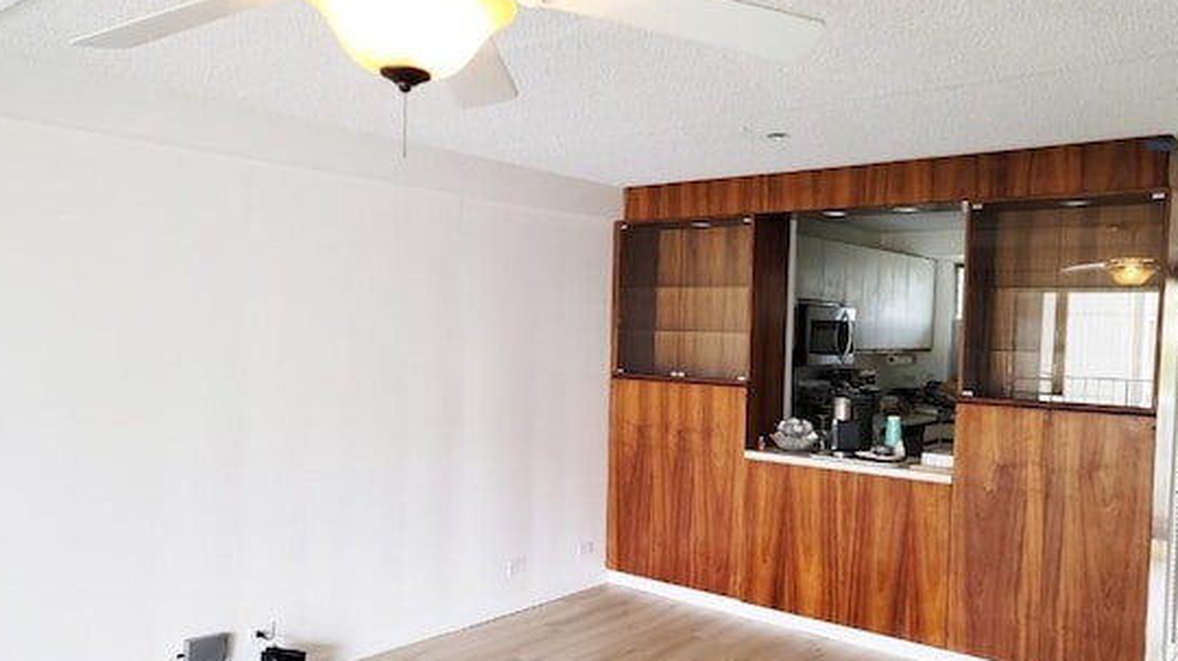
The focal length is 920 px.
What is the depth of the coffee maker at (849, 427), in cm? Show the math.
Opposite edges: (852, 394), (852, 453)
Actual size ≈ 32.4 cm
Apparent size = 453 - 394 = 59 px
Depth = focal length * actual size / apparent size = 920 * 32.4 / 59 = 505.2 cm
